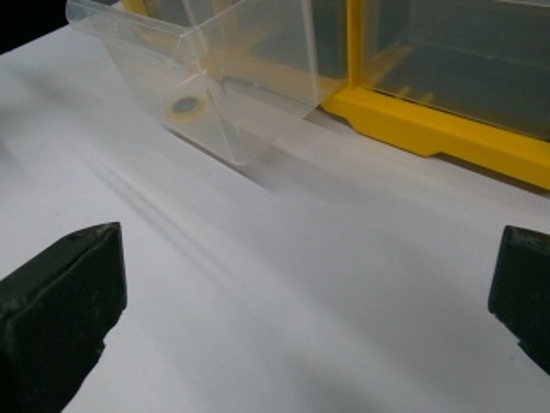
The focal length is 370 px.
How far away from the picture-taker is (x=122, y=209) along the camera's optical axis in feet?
0.787

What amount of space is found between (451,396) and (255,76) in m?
0.163

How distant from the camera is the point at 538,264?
74 millimetres

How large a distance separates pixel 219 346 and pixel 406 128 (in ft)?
0.519

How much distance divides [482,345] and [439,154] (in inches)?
4.52

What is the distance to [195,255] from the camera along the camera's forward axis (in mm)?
205

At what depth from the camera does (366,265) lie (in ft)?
0.597

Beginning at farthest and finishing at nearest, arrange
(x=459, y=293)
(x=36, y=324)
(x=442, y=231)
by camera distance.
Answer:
(x=442, y=231) → (x=459, y=293) → (x=36, y=324)

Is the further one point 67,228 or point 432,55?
point 67,228

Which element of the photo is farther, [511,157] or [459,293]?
[511,157]

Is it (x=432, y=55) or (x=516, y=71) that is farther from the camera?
(x=432, y=55)

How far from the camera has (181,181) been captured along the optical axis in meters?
0.248

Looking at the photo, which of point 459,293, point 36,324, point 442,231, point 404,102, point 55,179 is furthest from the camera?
point 55,179

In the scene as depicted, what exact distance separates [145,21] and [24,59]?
38.9 centimetres

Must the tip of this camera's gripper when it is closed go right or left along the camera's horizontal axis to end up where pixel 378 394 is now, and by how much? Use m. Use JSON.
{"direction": "right", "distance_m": 0.033}

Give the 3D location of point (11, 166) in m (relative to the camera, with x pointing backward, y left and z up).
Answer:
(-0.297, 0.214, 0.033)

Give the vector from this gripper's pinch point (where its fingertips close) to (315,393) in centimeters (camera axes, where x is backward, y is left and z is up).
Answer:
(-3.6, -0.9, -6.8)

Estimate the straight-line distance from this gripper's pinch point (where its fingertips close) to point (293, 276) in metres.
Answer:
0.078

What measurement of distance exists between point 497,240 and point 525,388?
67 millimetres

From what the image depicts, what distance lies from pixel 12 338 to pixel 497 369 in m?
0.158

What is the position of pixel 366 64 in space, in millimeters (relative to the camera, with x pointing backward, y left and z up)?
(-229, -56, 87)

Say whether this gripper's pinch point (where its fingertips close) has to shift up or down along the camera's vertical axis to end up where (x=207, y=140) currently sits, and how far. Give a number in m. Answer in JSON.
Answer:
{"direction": "up", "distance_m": 0.047}

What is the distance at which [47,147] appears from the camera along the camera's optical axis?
0.307 m

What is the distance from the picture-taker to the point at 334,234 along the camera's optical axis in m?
0.198

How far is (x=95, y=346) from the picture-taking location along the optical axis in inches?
2.61

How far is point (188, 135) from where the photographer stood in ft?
0.807

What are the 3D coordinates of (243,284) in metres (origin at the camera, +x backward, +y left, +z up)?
(-0.187, 0.016, -0.039)
